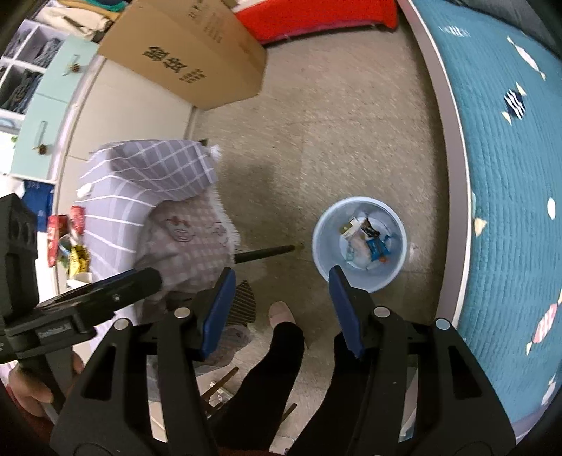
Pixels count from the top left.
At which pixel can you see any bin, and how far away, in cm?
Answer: (359, 244), 73.0 cm
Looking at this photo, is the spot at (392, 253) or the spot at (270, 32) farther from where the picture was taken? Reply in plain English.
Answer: the spot at (270, 32)
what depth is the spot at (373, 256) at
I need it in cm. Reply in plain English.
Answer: The depth is 70.4 cm.
